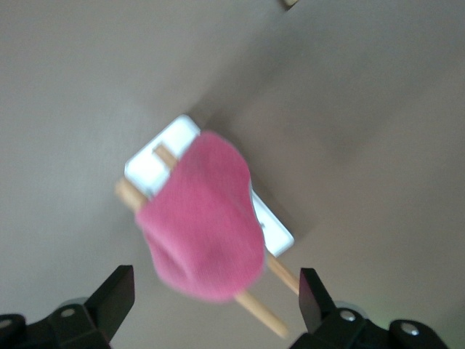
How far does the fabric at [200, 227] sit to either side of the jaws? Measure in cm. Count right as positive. -1.9
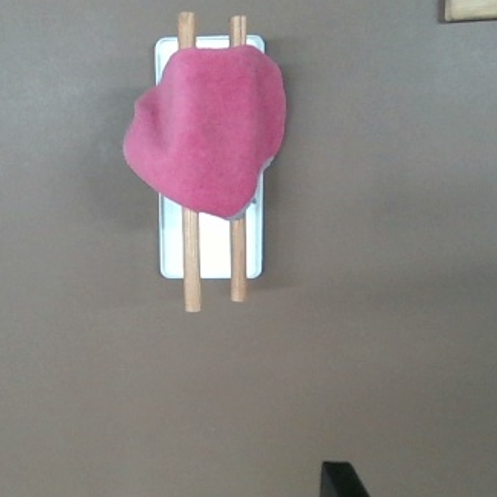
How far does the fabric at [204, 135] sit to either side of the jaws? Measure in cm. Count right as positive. +2.6
